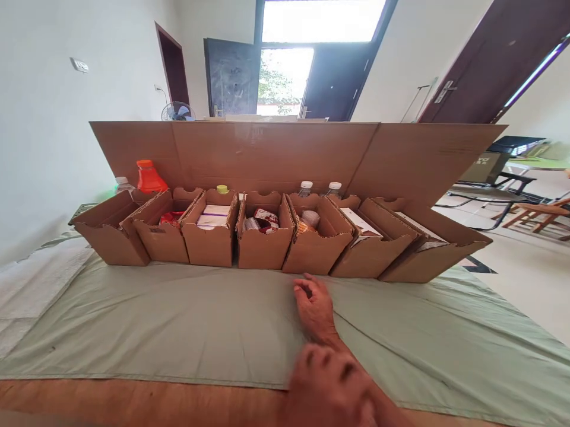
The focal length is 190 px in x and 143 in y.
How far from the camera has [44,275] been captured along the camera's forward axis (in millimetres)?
312

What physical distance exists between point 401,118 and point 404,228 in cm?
435.7

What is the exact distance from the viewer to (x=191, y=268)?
45.9 centimetres

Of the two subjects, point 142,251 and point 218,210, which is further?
point 218,210

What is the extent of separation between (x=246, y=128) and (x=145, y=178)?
354 millimetres

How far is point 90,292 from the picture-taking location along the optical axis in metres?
0.33

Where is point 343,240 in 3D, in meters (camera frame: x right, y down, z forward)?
(0.111, 0.073, 0.423)

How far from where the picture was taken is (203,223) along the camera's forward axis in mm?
467

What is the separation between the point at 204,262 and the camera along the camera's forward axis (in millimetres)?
458

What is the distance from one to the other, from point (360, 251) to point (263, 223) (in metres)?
0.24

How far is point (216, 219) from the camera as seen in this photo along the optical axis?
49.7 centimetres

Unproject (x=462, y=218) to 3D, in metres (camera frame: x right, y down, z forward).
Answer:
(1.819, 0.074, 2.577)

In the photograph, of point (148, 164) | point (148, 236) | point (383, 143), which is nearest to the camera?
point (148, 236)

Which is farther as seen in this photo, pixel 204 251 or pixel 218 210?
pixel 218 210

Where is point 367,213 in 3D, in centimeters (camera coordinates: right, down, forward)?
(21.5, 0.1, 59.9)

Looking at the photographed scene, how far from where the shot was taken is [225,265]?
1.543ft

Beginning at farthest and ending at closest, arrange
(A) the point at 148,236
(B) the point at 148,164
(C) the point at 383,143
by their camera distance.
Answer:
1. (C) the point at 383,143
2. (B) the point at 148,164
3. (A) the point at 148,236

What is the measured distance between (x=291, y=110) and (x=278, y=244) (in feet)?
29.36

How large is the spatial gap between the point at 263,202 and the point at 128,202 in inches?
16.82

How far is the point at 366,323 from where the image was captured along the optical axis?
1.385 feet

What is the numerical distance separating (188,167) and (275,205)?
0.33 meters

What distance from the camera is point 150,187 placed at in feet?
1.65

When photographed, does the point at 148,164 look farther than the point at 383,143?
No
